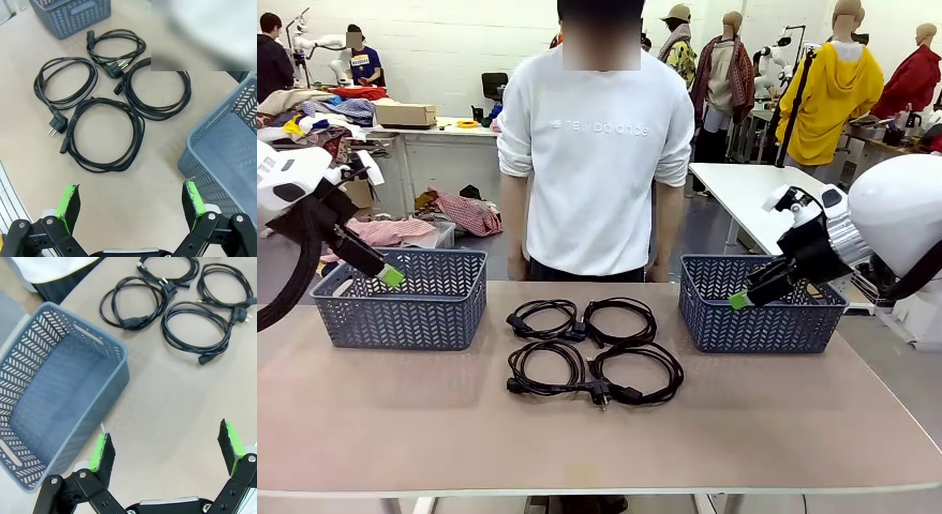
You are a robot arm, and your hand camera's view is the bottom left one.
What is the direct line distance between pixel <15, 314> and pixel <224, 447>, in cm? Approximately 214.7 cm.
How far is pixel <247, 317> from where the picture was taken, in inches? Pixel <247, 317> sits about 16.3 in away.
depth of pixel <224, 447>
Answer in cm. Approximately 11.9 cm.
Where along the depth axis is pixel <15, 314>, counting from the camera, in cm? Close to 168.6 cm.
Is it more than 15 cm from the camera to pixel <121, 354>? yes
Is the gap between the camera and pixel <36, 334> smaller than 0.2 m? no
